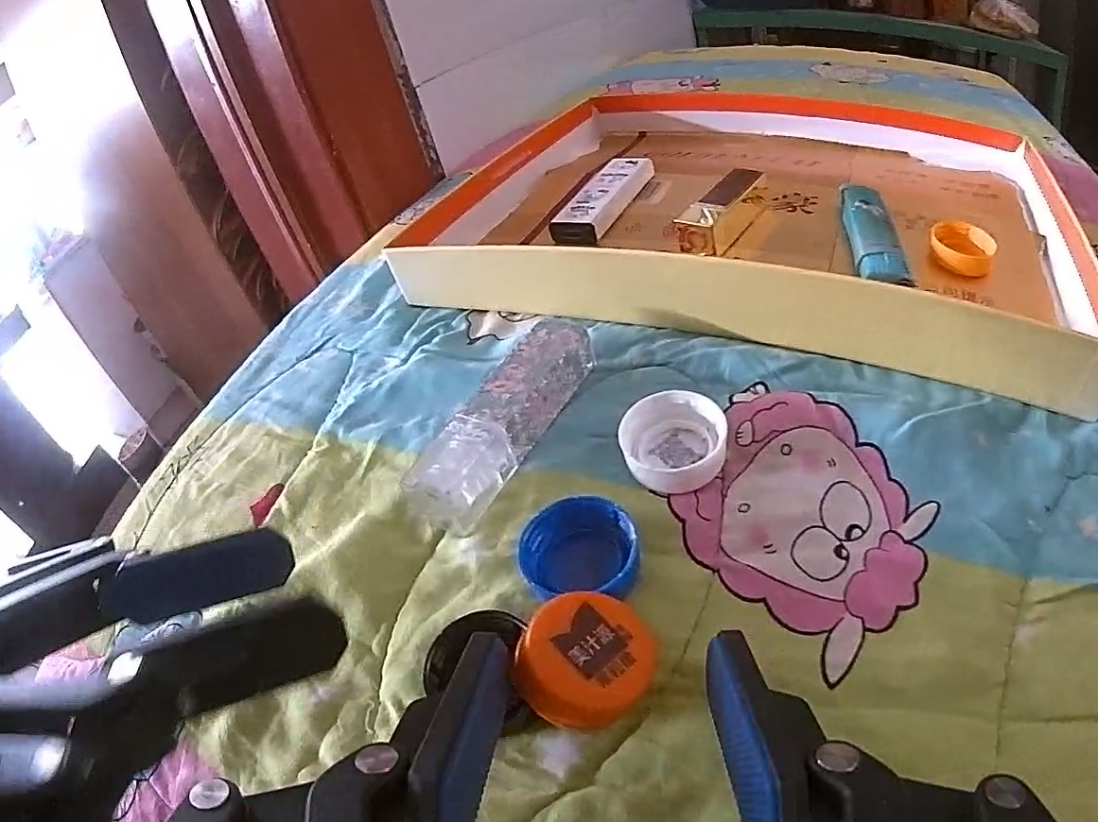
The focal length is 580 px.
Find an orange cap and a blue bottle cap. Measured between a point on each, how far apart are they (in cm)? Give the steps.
Orange cap: at (583, 665), depth ≈ 11.8 cm
Blue bottle cap: at (578, 542), depth ≈ 15.4 cm
Difference across the image ≈ 2.3 cm
Depth difference = 15.4 − 11.8 = 3.6 cm
Straight-line distance = √(difference across the image² + depth difference²) = √(2.3² + 3.6²) = 4.3 cm
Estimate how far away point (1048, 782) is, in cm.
9.4
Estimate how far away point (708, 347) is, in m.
0.194
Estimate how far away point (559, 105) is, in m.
0.473
